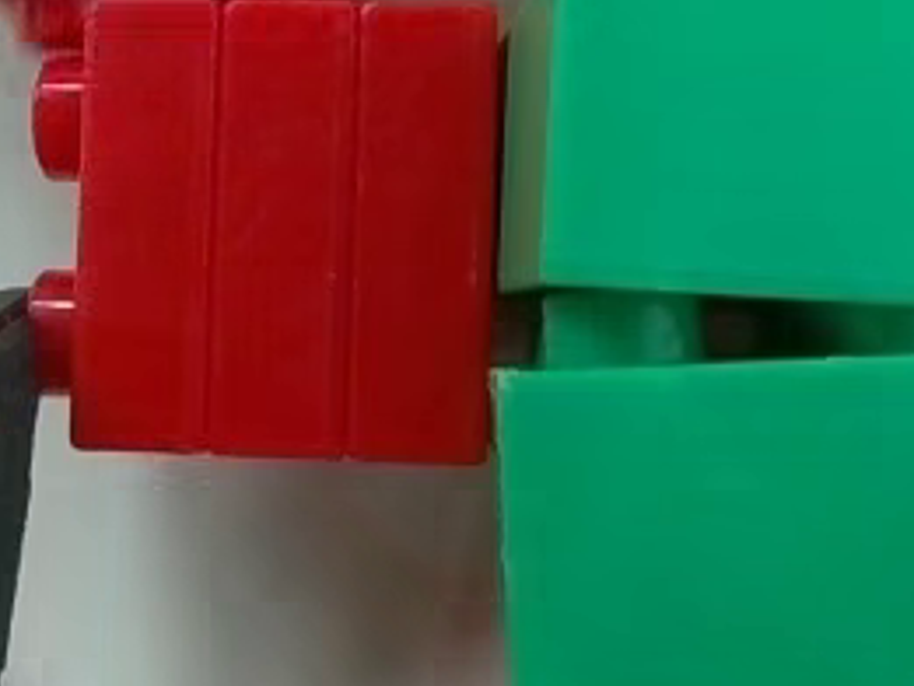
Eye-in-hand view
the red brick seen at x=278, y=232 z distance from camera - 9.1cm
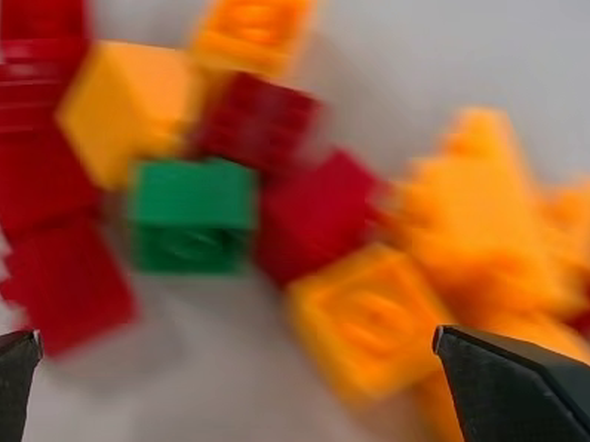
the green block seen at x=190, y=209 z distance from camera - 14.4cm
